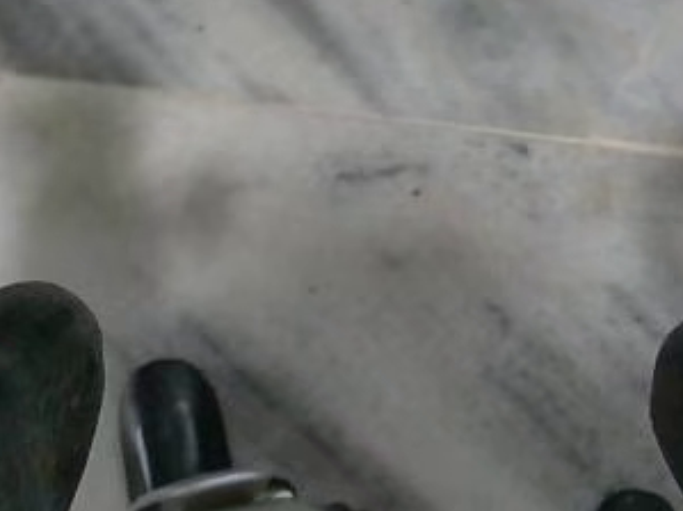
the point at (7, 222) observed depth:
643 mm.
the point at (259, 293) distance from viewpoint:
659 mm.
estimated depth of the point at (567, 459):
678 mm.
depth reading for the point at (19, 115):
650 mm.
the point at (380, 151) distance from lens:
681 mm.
